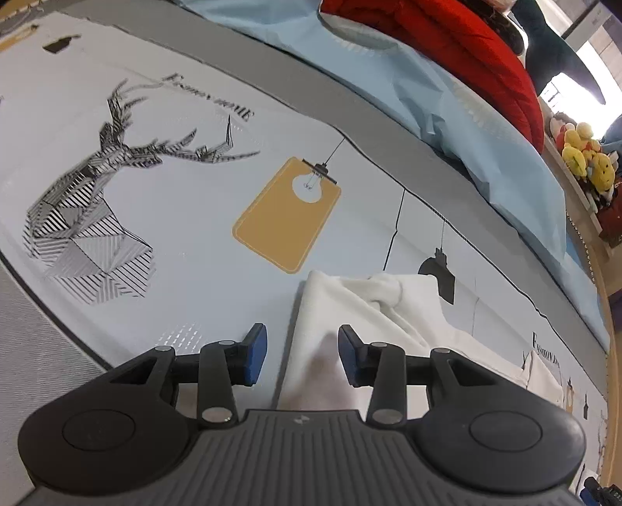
the depth at the spot at pixel (73, 181), in cm?
around 17.0cm
I want to know how far the spot at pixel (387, 401) is from the camera. (Unit: cm)
around 6.6cm
Estimate the camera's range to the spot at pixel (373, 296). (Unit: cm)
around 19.5cm
What's the depth to the spot at pixel (531, 162), in cm?
around 42.7cm
Distance of the spot at pixel (147, 260) from the lens, in cm?
around 17.4cm
